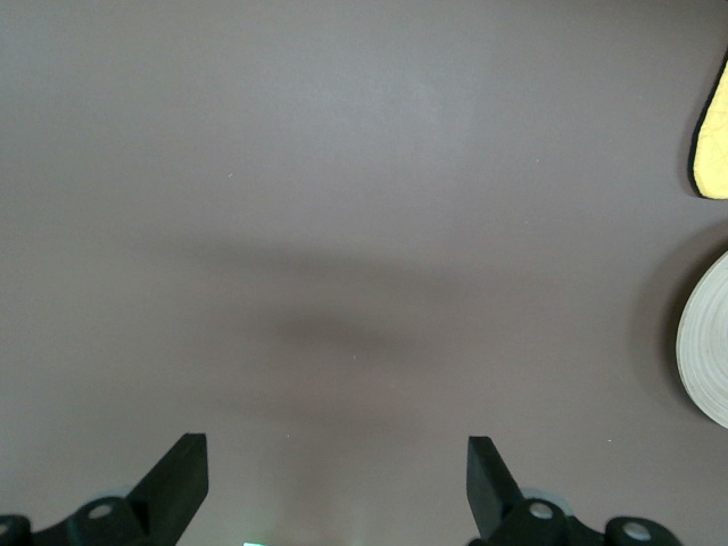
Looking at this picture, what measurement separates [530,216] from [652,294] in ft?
0.65

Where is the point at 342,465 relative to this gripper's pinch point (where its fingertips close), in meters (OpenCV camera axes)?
(-0.025, 0.204, 0.459)

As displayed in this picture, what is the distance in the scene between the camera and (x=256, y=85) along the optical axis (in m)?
0.50

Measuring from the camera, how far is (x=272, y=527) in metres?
0.65

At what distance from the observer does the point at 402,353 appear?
58.3 cm

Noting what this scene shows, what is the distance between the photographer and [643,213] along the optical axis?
54.7 cm

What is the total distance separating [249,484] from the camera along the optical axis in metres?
0.63

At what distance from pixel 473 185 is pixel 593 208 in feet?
0.51

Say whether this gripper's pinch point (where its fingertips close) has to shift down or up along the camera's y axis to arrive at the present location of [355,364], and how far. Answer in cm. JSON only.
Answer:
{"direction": "down", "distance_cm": 5.3}

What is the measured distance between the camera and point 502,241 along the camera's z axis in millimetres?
552

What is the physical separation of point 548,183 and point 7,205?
65.8 centimetres

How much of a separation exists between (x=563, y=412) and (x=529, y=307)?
166 millimetres

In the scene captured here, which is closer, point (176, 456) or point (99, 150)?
point (176, 456)

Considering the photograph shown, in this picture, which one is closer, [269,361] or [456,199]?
[456,199]

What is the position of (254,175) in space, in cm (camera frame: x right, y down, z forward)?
(-13.6, -12.2, 52.7)

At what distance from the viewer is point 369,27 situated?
1.612 ft

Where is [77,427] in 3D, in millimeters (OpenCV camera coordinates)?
(-399, 206, 601)

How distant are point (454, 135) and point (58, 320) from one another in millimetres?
551

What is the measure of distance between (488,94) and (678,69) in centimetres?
22.2

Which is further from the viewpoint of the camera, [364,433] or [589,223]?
[364,433]

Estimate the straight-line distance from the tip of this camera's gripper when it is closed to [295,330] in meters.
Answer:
0.42

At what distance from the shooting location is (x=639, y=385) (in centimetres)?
60.3

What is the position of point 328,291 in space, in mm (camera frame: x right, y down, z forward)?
(-50, 18, 561)

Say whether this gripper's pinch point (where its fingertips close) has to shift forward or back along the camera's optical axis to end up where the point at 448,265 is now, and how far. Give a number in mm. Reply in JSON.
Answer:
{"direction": "forward", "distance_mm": 393}

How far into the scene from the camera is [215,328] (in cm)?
57.0

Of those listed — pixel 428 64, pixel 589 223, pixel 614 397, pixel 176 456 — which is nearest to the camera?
pixel 176 456

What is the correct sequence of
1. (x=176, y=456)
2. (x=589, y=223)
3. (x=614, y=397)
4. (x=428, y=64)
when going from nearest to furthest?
(x=176, y=456), (x=428, y=64), (x=589, y=223), (x=614, y=397)
